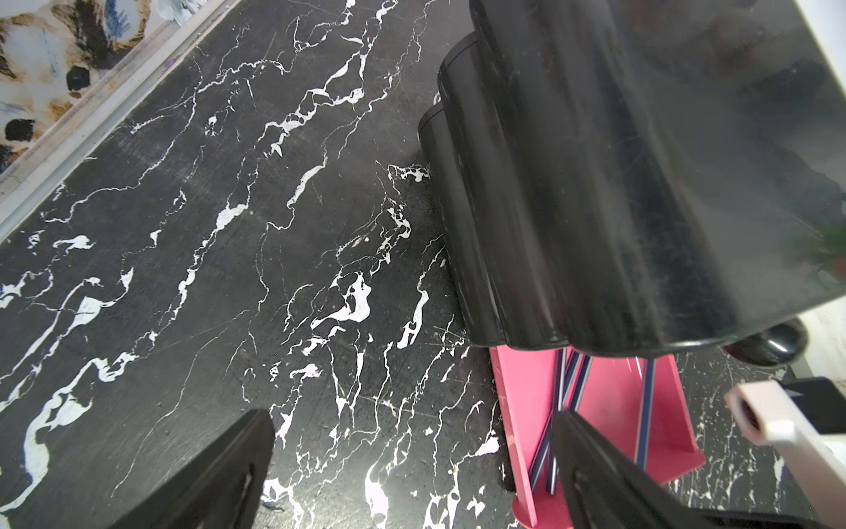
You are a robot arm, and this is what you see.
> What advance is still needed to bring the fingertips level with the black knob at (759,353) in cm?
4.5 cm
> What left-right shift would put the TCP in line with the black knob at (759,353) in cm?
right by 16.5 cm
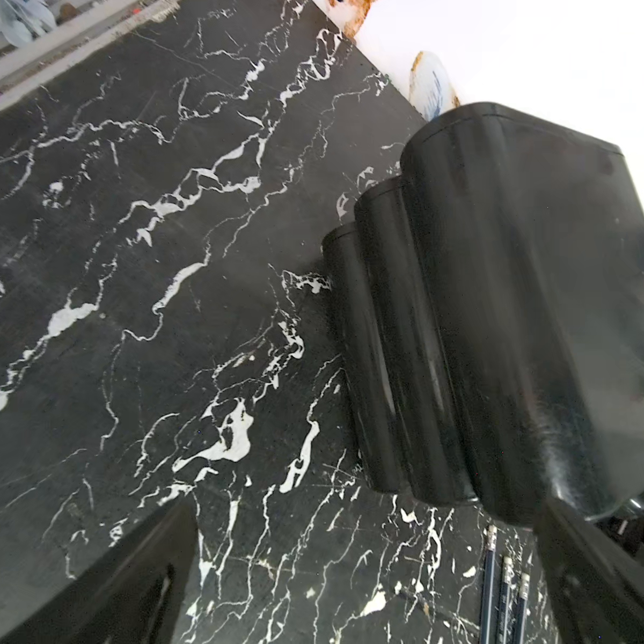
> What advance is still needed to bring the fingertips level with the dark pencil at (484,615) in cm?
10.6 cm
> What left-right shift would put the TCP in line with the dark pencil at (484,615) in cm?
right by 10.0 cm
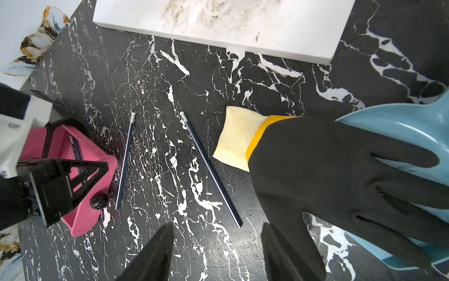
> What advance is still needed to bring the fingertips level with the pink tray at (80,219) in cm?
15.1 cm
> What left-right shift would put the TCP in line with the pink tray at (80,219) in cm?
left by 27.6 cm
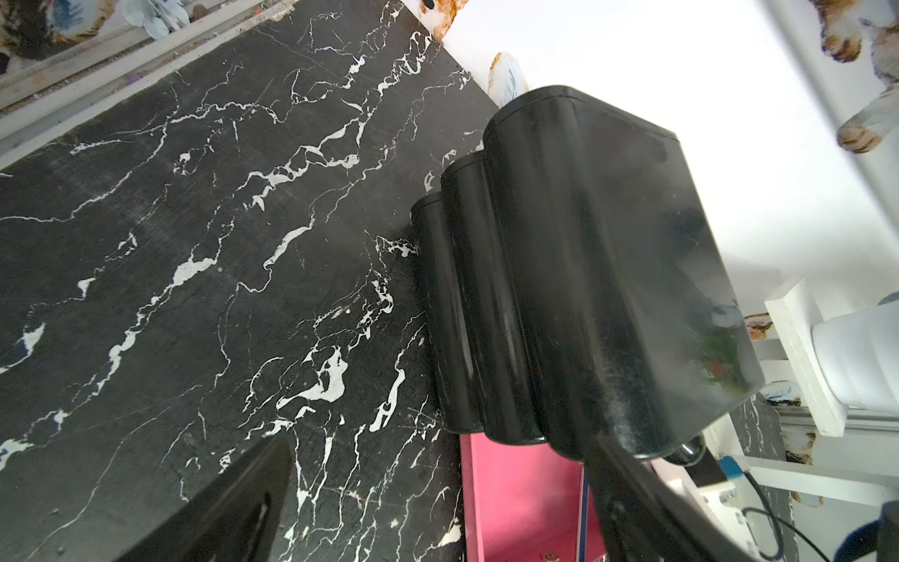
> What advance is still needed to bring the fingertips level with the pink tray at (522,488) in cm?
12.3 cm
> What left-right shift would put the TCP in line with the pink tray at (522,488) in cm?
right by 8.0 cm
